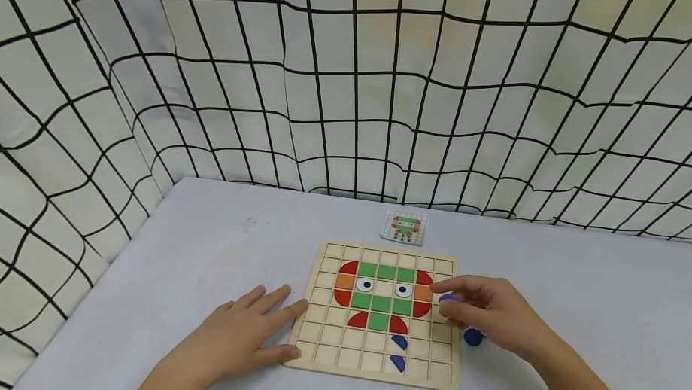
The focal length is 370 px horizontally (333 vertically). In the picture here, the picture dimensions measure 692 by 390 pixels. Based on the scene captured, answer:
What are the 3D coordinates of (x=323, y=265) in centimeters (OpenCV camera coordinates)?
(-3.3, 12.0, 55.7)

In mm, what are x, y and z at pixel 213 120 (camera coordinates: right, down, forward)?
(-208, -130, 614)

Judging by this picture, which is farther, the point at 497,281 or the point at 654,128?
the point at 654,128

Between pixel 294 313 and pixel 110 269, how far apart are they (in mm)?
284

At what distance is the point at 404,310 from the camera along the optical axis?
0.502 meters

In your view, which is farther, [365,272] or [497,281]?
[365,272]

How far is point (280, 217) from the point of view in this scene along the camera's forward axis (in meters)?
0.643

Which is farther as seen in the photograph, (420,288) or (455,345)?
(420,288)

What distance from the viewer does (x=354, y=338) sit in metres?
0.473

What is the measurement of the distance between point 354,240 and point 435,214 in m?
0.166

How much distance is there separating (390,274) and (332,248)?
0.103 m

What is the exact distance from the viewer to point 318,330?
1.568ft

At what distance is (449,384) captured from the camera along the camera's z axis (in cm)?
42.9

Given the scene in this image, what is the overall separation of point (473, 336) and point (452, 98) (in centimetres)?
35.9

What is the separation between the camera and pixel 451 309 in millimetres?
418

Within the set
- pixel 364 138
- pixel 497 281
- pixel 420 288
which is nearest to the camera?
pixel 497 281

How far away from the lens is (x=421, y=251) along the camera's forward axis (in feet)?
1.912

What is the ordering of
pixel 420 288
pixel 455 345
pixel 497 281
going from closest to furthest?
pixel 497 281, pixel 455 345, pixel 420 288

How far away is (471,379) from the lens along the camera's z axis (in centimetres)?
43.2

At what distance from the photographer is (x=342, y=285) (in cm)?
53.1

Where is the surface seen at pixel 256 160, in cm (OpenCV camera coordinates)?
(-15.6, -6.6, 66.6)

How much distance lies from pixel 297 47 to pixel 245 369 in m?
0.433

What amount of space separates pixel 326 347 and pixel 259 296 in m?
0.118
